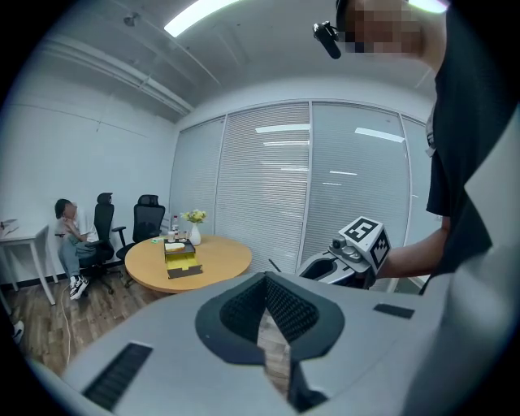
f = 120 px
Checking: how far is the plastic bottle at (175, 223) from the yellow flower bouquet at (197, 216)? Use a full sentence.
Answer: The Euclidean distance from the plastic bottle at (175, 223) to the yellow flower bouquet at (197, 216) measures 33.6 centimeters.
